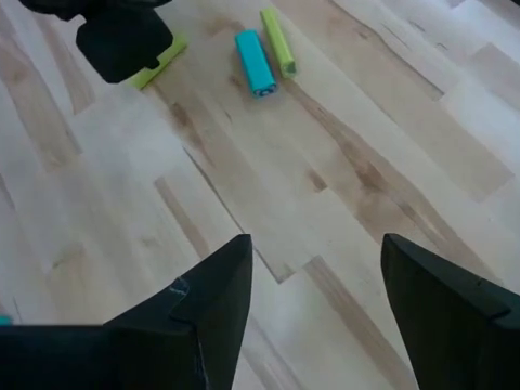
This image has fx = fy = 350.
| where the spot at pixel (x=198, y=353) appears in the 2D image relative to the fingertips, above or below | Below. |
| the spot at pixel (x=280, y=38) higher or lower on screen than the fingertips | Higher. |
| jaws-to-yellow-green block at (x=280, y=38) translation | Left: 2cm, up: 8cm and forward: 30cm. |
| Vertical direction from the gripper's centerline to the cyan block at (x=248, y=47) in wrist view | Up. |
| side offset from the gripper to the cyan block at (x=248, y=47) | Left: 6cm. |
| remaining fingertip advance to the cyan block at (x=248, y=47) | 30cm. |
